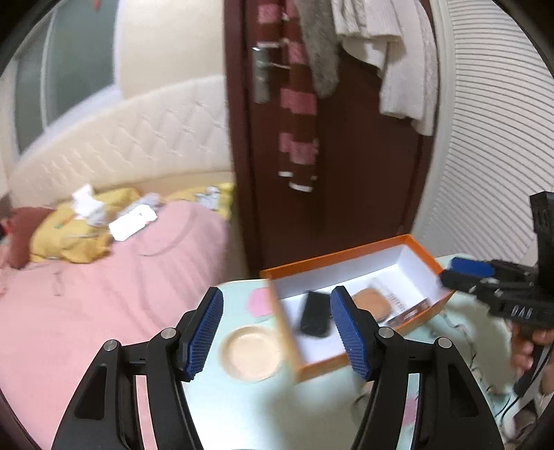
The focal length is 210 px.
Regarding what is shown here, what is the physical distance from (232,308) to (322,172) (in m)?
0.595

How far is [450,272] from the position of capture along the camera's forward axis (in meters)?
0.144

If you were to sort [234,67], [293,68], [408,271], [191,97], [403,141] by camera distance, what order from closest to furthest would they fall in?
[408,271] → [293,68] → [234,67] → [191,97] → [403,141]

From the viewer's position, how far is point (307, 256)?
0.967 meters

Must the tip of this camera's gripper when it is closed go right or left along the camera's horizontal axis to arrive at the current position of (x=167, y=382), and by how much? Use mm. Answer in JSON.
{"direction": "left", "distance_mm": 33}

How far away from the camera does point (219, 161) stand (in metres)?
0.682

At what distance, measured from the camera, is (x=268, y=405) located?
171 mm

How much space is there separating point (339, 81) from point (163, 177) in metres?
0.698

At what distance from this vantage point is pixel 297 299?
28.2 cm

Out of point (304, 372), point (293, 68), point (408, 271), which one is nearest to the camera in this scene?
point (304, 372)

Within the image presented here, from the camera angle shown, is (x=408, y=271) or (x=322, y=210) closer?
(x=408, y=271)

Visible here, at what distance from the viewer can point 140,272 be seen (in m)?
0.448

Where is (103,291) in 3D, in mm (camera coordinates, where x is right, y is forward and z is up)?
(-442, 397, -140)

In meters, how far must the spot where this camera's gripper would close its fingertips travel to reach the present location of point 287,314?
0.152

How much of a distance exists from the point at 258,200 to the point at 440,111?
0.823 meters

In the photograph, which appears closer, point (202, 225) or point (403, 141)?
point (202, 225)

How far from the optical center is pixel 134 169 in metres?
0.664

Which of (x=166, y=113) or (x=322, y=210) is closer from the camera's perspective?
(x=166, y=113)

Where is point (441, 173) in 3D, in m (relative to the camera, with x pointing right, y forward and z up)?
(0.668, 0.649, 0.256)

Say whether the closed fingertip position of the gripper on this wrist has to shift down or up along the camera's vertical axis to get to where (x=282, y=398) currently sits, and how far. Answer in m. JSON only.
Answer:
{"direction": "down", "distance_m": 0.137}

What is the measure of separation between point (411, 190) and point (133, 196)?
1.122 meters

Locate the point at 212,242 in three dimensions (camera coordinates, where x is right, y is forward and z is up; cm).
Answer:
(-17.2, 55.1, -1.7)

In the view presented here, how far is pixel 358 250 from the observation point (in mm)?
272

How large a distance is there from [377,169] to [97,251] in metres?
1.006

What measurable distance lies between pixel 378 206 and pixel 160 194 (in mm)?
881

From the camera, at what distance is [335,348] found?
22.4cm

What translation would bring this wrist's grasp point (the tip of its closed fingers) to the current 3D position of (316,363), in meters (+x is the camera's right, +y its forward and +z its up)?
(0.033, 0.021, -0.070)
